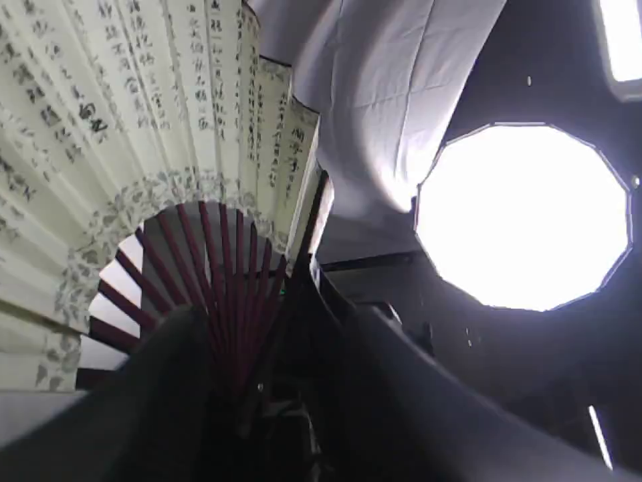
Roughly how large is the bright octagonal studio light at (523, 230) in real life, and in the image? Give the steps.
Actual size ≈ 81.6 cm
Endpoints: (523, 124), (523, 308)
Apparent size = 308 - 124 = 184 px
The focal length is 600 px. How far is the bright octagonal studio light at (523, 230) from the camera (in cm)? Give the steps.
Distance = focal length × actual size / apparent size = 600 × 81.6 / 184 = 266.1 cm
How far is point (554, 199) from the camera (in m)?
2.620
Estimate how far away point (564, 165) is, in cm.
263.6
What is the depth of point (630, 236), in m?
2.521
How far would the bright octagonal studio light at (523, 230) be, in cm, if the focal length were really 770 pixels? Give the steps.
Distance = focal length × actual size / apparent size = 770 × 81.6 / 184 = 341.5 cm
